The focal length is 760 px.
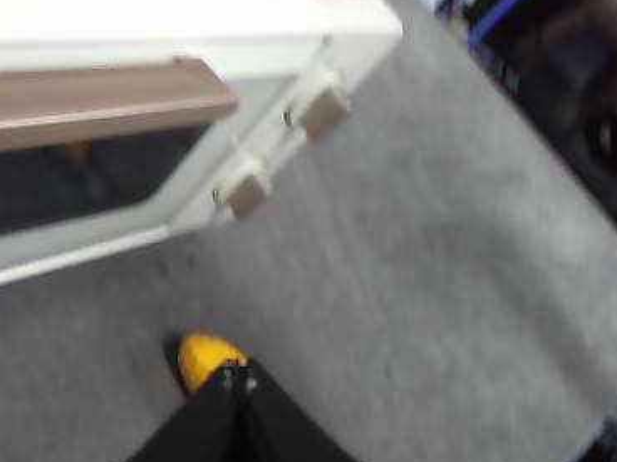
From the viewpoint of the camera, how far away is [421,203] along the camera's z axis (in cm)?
72.3

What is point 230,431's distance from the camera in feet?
0.35

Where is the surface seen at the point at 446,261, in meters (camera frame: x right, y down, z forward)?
(0.122, 0.028, 0.689)

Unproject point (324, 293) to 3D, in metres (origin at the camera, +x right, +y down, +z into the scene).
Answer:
(0.012, 0.047, 0.565)

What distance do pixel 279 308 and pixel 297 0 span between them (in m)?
0.24

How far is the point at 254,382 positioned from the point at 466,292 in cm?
58.0

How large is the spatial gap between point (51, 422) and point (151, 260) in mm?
135

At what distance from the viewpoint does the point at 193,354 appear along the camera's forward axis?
42.7cm

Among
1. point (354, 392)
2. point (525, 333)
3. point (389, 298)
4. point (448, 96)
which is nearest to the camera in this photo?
point (354, 392)

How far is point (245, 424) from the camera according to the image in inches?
4.32

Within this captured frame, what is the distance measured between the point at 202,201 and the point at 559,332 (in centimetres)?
42.3

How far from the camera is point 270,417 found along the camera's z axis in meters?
0.10

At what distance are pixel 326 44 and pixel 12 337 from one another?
0.723ft

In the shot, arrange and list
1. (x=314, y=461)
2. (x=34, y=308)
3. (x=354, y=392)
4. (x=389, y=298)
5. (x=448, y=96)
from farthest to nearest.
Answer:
(x=448, y=96) → (x=389, y=298) → (x=354, y=392) → (x=34, y=308) → (x=314, y=461)

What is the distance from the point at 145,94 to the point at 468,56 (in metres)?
0.83

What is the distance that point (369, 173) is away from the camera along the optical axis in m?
0.70

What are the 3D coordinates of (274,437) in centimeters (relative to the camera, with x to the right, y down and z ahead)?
(-0.4, 2.7, 9.9)

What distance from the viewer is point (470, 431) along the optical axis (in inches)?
22.56

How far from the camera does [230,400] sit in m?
0.11

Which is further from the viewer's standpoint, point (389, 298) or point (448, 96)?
point (448, 96)

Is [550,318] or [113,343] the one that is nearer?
[113,343]

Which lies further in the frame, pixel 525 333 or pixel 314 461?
pixel 525 333

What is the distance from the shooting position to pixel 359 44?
381 mm
